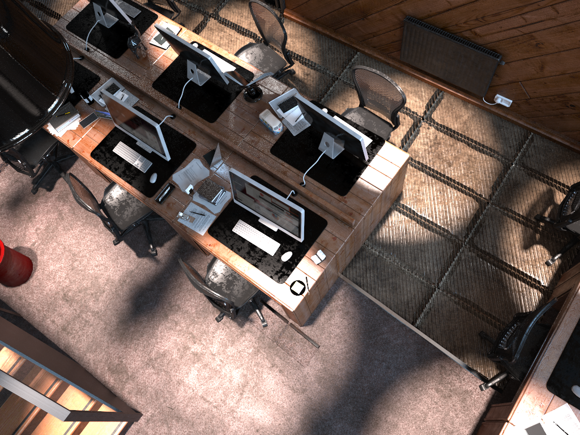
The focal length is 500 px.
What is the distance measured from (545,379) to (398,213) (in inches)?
79.2

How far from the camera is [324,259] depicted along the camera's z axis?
4195mm

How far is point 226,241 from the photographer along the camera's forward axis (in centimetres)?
436

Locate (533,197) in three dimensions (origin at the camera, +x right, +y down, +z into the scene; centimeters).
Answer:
(241, -19, 496)

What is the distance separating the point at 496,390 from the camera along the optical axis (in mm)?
4334

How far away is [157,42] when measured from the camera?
530 cm

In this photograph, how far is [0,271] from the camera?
4.89m

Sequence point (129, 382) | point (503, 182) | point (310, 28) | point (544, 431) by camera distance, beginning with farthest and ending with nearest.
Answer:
point (310, 28), point (503, 182), point (129, 382), point (544, 431)

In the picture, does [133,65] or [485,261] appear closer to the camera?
[485,261]

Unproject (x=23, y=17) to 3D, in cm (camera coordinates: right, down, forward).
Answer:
(-62, -46, 117)

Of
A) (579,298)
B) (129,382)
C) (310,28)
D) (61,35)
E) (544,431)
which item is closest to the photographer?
(61,35)

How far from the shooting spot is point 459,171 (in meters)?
5.16

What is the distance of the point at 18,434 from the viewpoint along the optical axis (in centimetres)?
404

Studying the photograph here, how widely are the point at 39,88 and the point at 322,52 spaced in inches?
201

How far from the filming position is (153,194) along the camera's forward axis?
182 inches

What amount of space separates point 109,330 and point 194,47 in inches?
111

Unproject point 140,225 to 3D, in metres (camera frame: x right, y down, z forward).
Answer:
(-1.59, 0.08, 5.35)

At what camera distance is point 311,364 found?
4604 mm

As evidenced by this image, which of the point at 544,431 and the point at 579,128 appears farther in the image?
the point at 579,128

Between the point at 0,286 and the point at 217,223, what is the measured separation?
2629 mm

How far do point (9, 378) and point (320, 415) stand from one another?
2.49 metres

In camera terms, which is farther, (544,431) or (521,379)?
(521,379)

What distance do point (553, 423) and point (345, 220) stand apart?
6.95ft
